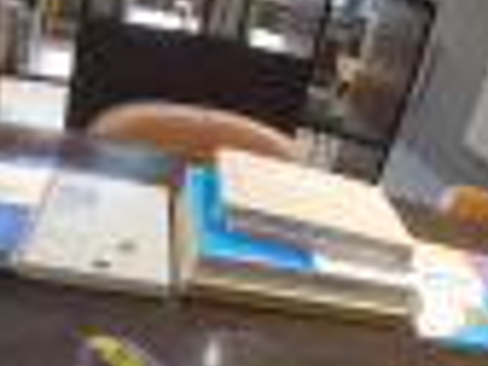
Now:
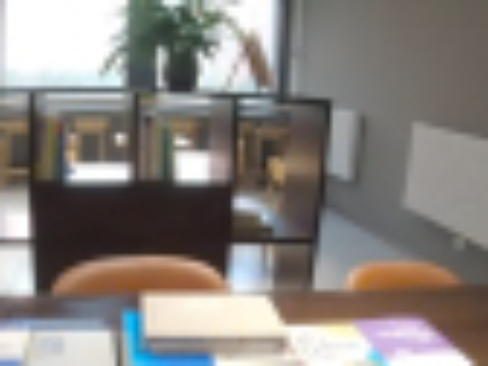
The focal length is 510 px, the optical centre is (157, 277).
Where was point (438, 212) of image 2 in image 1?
out of view
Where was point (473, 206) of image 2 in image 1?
out of view
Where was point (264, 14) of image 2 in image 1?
out of view
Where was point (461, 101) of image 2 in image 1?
out of view
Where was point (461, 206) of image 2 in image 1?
out of view
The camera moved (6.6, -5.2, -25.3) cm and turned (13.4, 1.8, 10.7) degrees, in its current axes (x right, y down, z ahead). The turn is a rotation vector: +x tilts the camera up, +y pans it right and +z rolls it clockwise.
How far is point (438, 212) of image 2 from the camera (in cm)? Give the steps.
Match in image 1: out of view, so can't triangulate
Depth ≈ 324.6 cm
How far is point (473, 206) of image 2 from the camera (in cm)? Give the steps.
Match in image 1: out of view, so can't triangulate
Depth ≈ 284.8 cm
